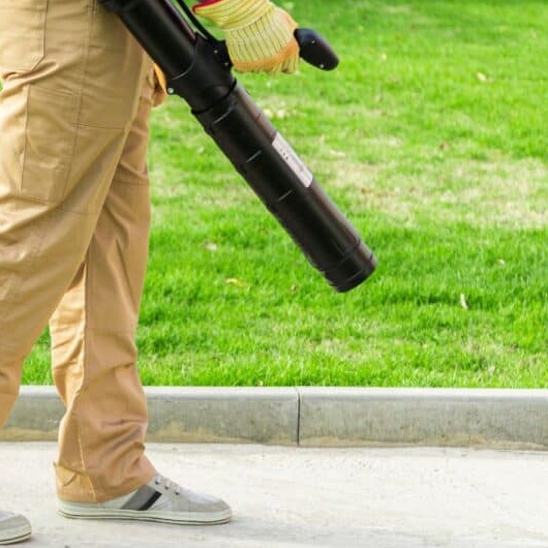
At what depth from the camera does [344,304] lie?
10969 millimetres

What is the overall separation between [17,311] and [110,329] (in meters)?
0.56

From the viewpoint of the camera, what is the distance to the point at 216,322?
1061 centimetres

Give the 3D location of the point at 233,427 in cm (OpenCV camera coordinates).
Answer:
(-13, 47, 910)

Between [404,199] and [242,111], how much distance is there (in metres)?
6.60

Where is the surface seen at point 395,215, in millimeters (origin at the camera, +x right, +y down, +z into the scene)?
(539, -259, 13151)

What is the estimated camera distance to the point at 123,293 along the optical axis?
7.70m

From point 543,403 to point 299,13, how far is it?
591 inches

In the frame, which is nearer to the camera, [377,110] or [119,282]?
[119,282]

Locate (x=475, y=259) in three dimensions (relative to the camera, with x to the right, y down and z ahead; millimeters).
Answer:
(810, -60, 11947)

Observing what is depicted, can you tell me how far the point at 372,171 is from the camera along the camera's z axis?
14692mm

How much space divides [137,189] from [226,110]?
22.5 inches

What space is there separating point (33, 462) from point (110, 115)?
6.67 ft

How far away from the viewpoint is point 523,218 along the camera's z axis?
13128 millimetres

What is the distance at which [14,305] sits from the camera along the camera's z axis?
7136 mm

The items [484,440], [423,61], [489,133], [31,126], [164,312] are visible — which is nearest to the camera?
[31,126]

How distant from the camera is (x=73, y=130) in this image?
693 cm

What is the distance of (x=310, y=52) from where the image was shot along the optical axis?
696 cm

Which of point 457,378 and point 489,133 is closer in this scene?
point 457,378

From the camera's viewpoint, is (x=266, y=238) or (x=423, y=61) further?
(x=423, y=61)

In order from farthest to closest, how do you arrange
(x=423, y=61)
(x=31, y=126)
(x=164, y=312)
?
(x=423, y=61)
(x=164, y=312)
(x=31, y=126)

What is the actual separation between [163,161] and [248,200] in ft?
4.71

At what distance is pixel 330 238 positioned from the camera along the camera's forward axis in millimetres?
7497
